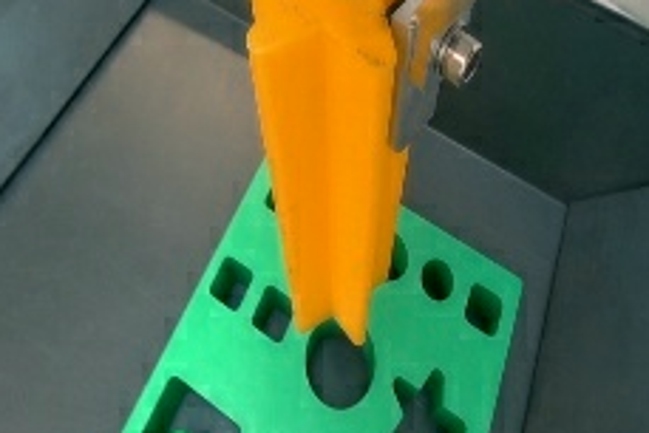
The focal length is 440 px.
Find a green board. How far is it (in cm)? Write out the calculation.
Pixel: (245, 417)
Endpoints: (175, 330), (487, 423)
Span in pixels = √((487 - 175)² + (423 - 330)²) = 326 px
True span ≈ 23.5 cm
Distance from the camera = focal length · true span / span in pixels = 440 · 23.5 / 326 = 31.7 cm
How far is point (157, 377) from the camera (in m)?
0.319
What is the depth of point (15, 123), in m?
0.428
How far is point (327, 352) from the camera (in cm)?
36.9
